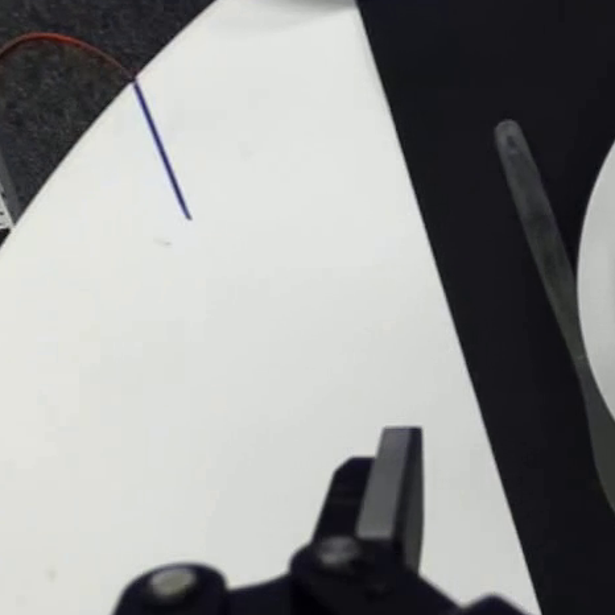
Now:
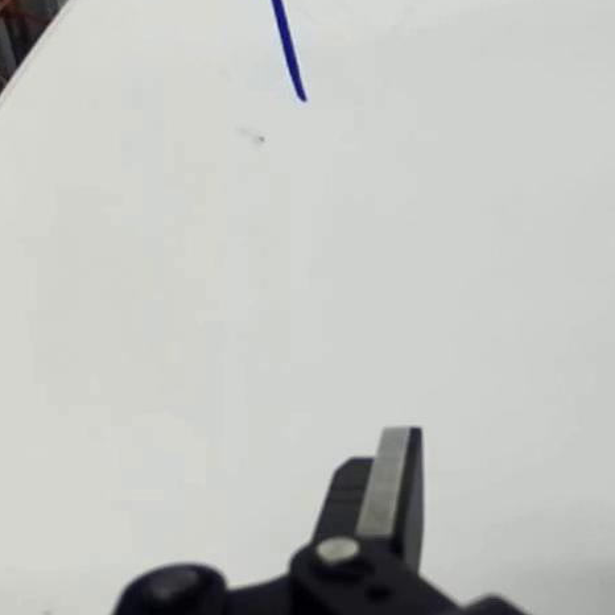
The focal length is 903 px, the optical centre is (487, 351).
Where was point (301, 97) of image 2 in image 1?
[188, 217]
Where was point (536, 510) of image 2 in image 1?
[356, 429]
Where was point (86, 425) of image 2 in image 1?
[73, 435]
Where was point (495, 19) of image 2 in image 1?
[288, 166]
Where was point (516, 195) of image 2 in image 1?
[314, 253]
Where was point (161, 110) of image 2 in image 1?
[109, 236]
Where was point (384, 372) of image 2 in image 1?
[256, 364]
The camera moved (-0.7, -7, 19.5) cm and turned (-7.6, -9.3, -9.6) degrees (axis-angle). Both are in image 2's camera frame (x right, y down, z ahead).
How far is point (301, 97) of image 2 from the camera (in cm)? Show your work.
In image 1: (188, 217)
Lens distortion: small
Without the rotation = (188, 217) rotated by (7.6, 9.3, 9.6) degrees = (372, 63)
Shift in x = 372 − 301 = 71 px
Pixels from centre = 372 − 487 = -115 px
Depth = (focal length × move right − pixels from centre × move ahead) / shift = (903 × (-0.7) − (-115) × 19.5) / 71 = (-632.1 − (-2242.5)) / 71 = 1610.4 / 71 = 22.7 cm
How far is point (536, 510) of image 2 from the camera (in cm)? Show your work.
In image 1: (356, 429)
Lens distortion: small
Without the rotation = (356, 429) rotated by (7.6, 9.3, 9.6) degrees = (502, 299)
Shift in y = 299 − 510 = -211 px
Pixels from centre = 299 − 351 = -52 px
Depth = (focal length × move down − pixels from centre × move ahead) / shift = (903 × (-7) − (-52) × 19.5) / (-211) = (-6321 − (-1014)) / (-211) = -5307 / (-211) = 25.2 cm
